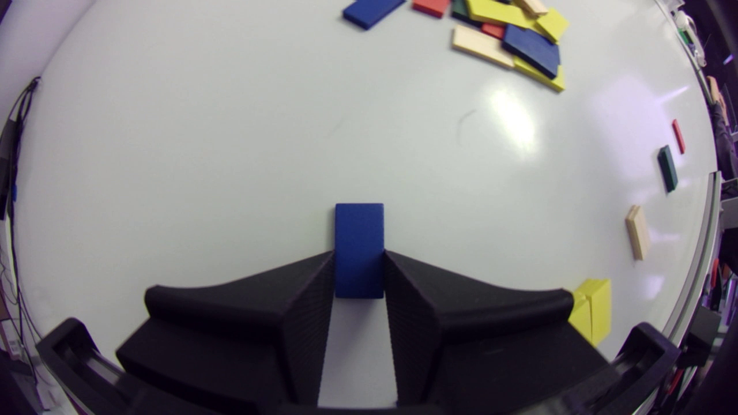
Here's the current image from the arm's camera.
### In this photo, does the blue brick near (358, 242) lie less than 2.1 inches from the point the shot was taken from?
No

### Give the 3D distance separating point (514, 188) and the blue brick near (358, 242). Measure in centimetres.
8.4 centimetres

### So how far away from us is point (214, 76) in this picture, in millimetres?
133 millimetres

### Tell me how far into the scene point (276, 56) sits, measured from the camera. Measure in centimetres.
13.2 centimetres

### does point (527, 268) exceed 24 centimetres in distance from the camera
No

